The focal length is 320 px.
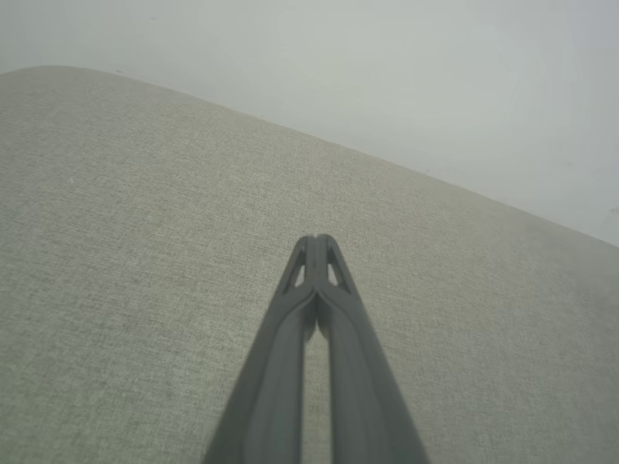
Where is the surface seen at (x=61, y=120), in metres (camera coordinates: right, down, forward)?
(-0.235, -0.106, 0.302)

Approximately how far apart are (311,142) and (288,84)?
0.682 ft

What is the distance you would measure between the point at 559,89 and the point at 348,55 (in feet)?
1.305

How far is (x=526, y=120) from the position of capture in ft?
1.909

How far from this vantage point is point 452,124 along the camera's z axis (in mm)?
599

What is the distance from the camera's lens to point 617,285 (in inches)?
15.26

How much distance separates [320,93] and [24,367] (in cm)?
56.4

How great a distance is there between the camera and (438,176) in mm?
672

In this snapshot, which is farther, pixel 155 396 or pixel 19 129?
pixel 19 129

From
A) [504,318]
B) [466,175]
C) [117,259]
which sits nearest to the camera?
[117,259]

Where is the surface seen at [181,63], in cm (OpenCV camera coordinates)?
(-23.5, -31.0, 57.9)

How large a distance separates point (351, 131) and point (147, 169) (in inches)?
17.33

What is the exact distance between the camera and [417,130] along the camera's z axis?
2.014 feet

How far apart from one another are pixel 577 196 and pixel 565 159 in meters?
0.112

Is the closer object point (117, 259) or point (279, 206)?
point (117, 259)

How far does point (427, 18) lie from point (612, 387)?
55.1cm

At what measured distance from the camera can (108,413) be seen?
15.3cm

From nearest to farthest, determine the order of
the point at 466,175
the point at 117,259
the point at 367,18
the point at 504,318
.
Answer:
the point at 117,259
the point at 504,318
the point at 367,18
the point at 466,175

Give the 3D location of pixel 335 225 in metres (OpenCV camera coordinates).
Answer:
(0.024, -0.006, 0.295)

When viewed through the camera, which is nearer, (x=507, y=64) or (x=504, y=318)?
(x=504, y=318)

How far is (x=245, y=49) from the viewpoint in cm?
55.3

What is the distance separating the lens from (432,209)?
38.3 cm

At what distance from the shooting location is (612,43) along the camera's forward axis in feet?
1.592
